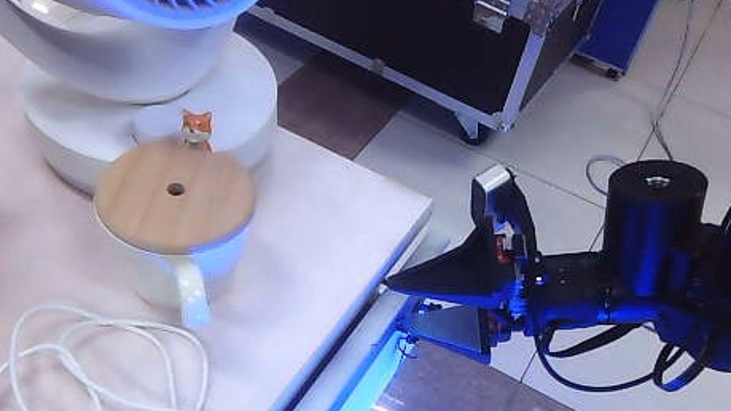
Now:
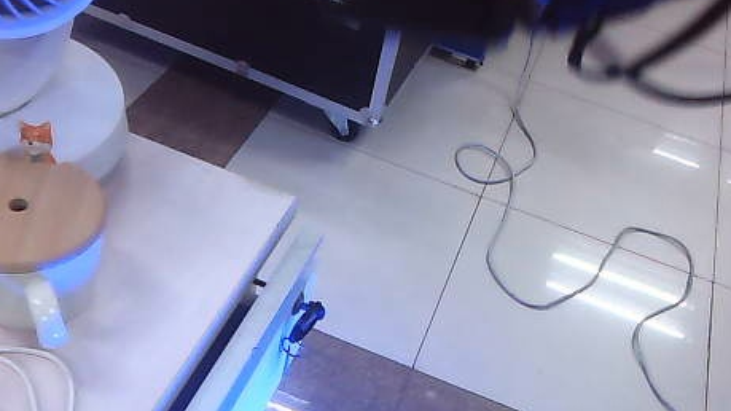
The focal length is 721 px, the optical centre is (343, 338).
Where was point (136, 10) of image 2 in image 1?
[280, 4]
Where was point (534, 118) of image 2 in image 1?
[674, 133]
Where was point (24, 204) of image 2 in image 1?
[181, 189]
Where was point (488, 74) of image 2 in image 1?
[629, 84]
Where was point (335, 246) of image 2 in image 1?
hidden
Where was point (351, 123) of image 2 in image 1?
[481, 127]
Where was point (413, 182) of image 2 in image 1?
[539, 191]
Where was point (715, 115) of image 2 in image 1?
out of view
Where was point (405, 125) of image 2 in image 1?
[536, 132]
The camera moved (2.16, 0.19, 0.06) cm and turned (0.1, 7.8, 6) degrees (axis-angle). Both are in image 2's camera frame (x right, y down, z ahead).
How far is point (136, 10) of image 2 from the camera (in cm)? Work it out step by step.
In image 1: (280, 4)
Lens distortion: small
With the camera's turn undone = (280, 4) rotated by (-0.1, -7.8, -6) degrees = (144, 11)
Parallax in x = 144 - 136 = 8 px, too small to triangulate
Depth by eye ~ 184.9 cm
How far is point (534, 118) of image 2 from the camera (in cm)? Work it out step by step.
In image 1: (674, 133)
Lens distortion: small
With the camera's turn undone = (674, 133) rotated by (-0.1, -7.8, -6) degrees = (540, 117)
Parallax in x = 540 - 534 = 6 px, too small to triangulate
Depth by eye ~ 213.6 cm
